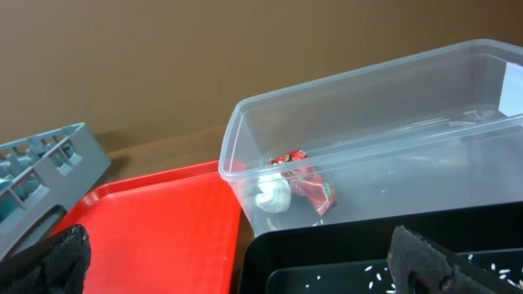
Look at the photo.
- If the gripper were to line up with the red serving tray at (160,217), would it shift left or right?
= left
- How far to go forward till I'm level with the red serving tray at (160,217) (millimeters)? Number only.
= 266
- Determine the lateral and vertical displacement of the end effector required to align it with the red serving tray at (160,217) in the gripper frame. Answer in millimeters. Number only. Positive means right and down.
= -112, 223
